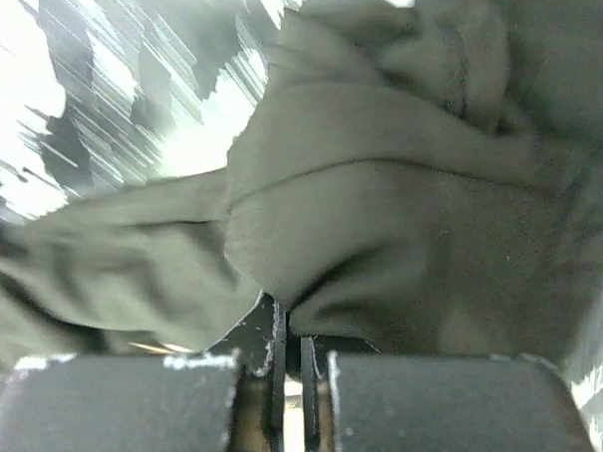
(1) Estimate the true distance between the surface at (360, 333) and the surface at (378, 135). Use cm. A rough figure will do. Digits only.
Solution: 6
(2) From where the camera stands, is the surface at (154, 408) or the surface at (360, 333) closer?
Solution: surface at (154, 408)
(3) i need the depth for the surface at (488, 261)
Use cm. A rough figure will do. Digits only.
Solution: 13
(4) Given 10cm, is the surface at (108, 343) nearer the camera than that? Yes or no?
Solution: no
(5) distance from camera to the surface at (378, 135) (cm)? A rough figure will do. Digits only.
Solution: 12
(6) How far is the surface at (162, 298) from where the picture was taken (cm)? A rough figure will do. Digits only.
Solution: 21
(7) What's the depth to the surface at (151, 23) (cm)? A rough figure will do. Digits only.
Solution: 18
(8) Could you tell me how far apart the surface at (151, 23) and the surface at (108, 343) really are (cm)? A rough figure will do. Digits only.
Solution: 19
